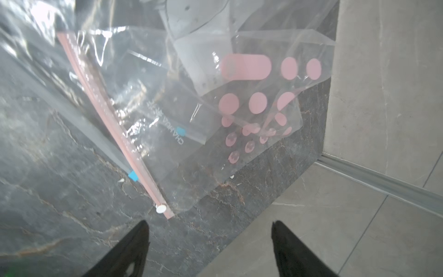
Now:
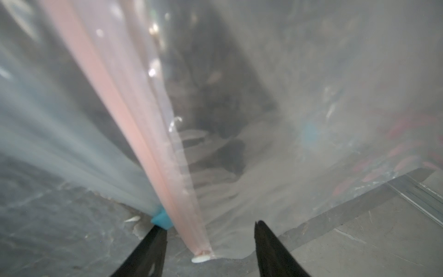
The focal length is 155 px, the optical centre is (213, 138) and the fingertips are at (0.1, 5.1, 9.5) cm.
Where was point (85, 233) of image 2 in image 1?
[102, 188]
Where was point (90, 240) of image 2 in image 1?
[104, 193]
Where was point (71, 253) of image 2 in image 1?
[96, 201]
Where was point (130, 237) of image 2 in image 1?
[121, 192]
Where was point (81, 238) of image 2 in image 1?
[101, 191]
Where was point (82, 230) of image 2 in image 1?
[101, 186]
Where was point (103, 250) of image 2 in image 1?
[109, 201]
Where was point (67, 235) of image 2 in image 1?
[96, 188]
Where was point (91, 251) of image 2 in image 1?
[104, 201]
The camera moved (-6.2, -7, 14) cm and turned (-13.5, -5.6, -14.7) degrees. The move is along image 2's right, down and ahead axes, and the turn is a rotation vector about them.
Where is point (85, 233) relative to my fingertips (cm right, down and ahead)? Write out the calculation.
In image 1: (102, 188)
Lens distortion: small
With the camera's turn undone = (102, 188) rotated by (13.5, 5.6, 14.7) degrees = (122, 123)
Disparity in y = 123 - 233 = -110 px
Pixels from centre = 123 - 138 = -15 px
Depth = (focal length × move down - pixels from centre × move ahead) / disparity = (155 × (-7) - (-15) × 14) / (-110) = (-1085 - (-210)) / (-110) = -875 / (-110) = 8.0 cm
Right of the camera ≈ -6.7 cm
Down from the camera ≈ 4.6 cm
Offset = (right, down, depth) - fingertips = (-6.7, 4.6, 8.0) - (0.1, 5.1, 9.5) = (-6.8, -0.5, -1.5) cm
Between the fingers? no
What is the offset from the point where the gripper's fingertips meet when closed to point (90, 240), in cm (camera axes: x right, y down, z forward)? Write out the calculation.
In image 1: (104, 193)
Lens distortion: small
With the camera's turn undone = (104, 193) rotated by (13.5, 5.6, 14.7) degrees = (123, 128)
Disparity in y = 128 - 240 = -112 px
Pixels from centre = 128 - 138 = -10 px
Depth = (focal length × move down - pixels from centre × move ahead) / disparity = (155 × (-7) - (-10) × 14) / (-112) = (-1085 - (-140)) / (-112) = -945 / (-112) = 8.4 cm
Right of the camera ≈ -6.6 cm
Down from the camera ≈ 5.1 cm
Offset = (right, down, depth) - fingertips = (-6.6, 5.1, 8.4) - (0.1, 5.1, 9.5) = (-6.7, 0.0, -1.1) cm
Between the fingers? no
